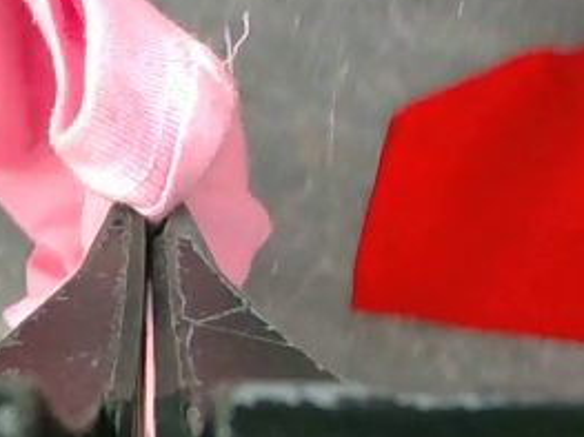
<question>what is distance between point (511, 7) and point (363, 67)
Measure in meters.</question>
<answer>0.130 m</answer>
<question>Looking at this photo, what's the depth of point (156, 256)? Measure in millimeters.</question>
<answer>120 mm</answer>
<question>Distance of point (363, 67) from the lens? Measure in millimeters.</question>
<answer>684 mm</answer>
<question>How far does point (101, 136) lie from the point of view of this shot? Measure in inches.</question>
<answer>5.1 in</answer>
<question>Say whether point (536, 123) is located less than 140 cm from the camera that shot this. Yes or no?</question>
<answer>Yes</answer>
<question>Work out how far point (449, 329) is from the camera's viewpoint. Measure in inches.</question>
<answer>24.0 in</answer>
